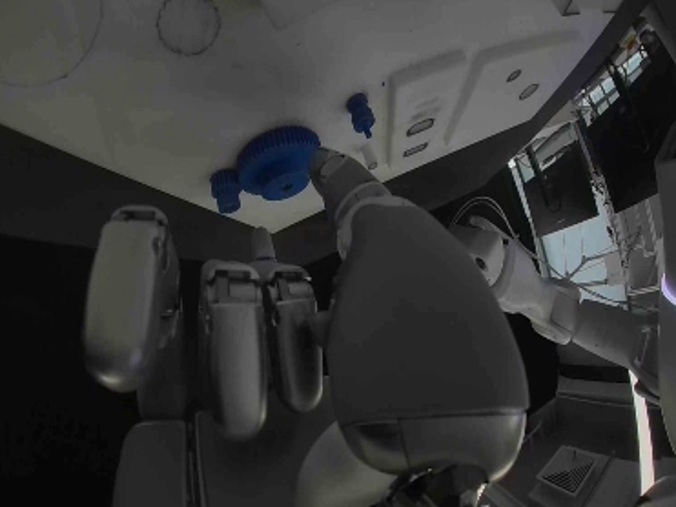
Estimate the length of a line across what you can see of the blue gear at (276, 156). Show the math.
Physical size ≈ 4.3 cm
Endpoints: (265, 197), (285, 127)
Size in pixels = √((285 − 265)² + (197 − 127)²) = 73 px
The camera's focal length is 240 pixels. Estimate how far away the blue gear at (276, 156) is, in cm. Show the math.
Depth = focal length × physical size / size in pixels = 240 × 4.3 / 73 = 14.1 cm
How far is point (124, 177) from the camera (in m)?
0.12
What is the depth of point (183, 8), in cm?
6.1
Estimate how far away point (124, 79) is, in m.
0.07
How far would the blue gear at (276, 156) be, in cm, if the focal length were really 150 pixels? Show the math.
Depth = focal length × physical size / size in pixels = 150 × 4.3 / 73 = 8.8 cm
